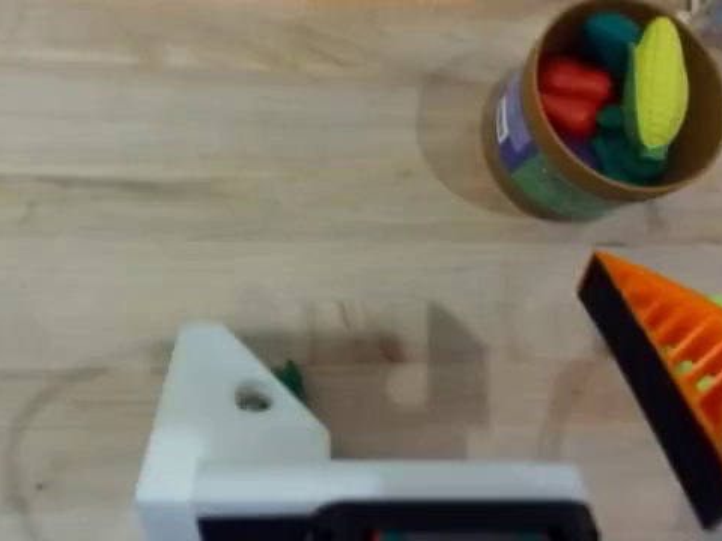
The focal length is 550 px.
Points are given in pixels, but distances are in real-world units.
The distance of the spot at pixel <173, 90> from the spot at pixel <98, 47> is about 7.6 cm.
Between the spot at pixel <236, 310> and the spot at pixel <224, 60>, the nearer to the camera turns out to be the spot at pixel <236, 310>.
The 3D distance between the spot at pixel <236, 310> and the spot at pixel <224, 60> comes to 22.2 cm.
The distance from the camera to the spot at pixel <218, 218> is 42.6 cm.
